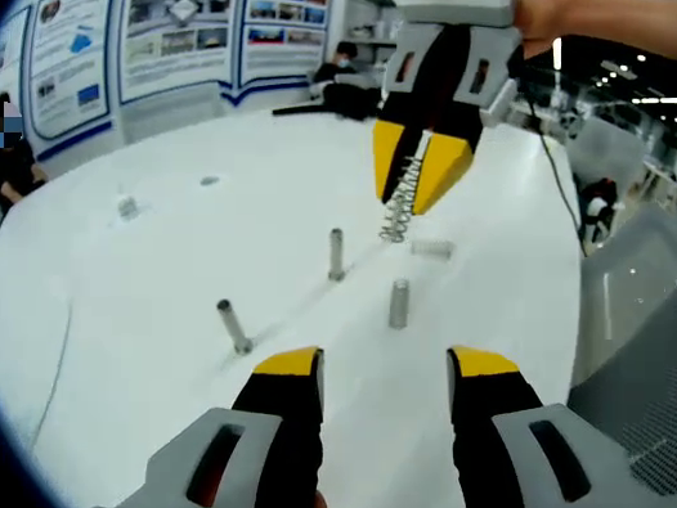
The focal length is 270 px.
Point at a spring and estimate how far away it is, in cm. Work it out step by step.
Position in the image: (399, 206)
Edge pixels: (391, 242), (411, 157)
Size in pixels = √((411 - 391)² + (242 - 157)²) = 87 px
Real size ≈ 5.2 cm
Depth = focal length × real size / size in pixels = 270 × 5.2 / 87 = 16.1 cm
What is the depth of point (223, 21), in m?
1.397
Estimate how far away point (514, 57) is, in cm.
12.5
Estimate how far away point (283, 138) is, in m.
0.672
